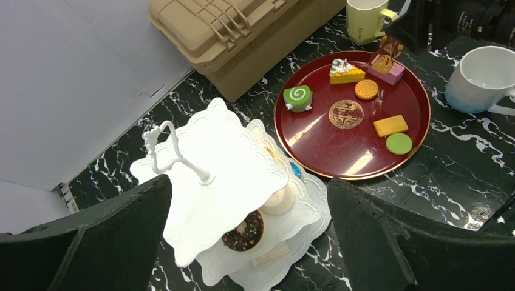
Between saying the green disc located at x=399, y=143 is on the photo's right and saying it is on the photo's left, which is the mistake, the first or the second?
the second
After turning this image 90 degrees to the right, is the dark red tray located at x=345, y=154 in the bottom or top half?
bottom
